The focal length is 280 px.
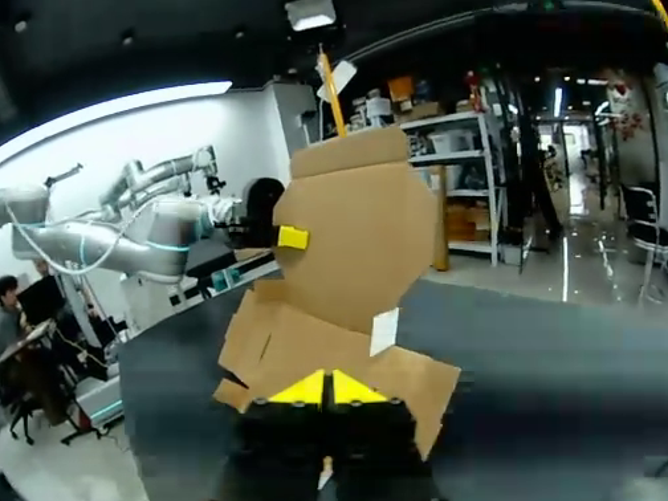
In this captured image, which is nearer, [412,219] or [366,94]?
[412,219]

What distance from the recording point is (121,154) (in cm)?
223.7

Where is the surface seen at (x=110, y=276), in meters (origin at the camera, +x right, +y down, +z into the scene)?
(-2.365, 0.238, 2.237)

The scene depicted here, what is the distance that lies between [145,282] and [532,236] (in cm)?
444.5

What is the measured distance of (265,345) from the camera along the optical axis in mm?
364

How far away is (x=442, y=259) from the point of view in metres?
2.46

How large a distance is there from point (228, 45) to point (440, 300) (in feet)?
12.75

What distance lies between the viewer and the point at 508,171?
93.72 inches

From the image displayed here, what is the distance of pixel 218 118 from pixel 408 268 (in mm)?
3612

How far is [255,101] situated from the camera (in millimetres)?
3368

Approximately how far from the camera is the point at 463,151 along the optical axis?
223.2 centimetres

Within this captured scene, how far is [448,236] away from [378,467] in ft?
9.41

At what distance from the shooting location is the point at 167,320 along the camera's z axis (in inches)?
27.31

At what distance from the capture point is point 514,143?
188.3cm

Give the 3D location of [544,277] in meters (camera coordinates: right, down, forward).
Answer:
(1.819, 0.204, 1.890)

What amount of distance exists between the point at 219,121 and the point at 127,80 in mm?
1379

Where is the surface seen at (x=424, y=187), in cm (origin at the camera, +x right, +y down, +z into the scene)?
(8.0, -5.6, 23.3)

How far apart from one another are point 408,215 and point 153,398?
1.661ft

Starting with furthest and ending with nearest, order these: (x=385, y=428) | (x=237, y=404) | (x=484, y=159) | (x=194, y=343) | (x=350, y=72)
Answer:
(x=484, y=159), (x=350, y=72), (x=194, y=343), (x=237, y=404), (x=385, y=428)

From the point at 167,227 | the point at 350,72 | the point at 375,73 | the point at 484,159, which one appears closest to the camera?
the point at 167,227

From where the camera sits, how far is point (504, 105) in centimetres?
187.8

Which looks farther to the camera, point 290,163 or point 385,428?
point 290,163
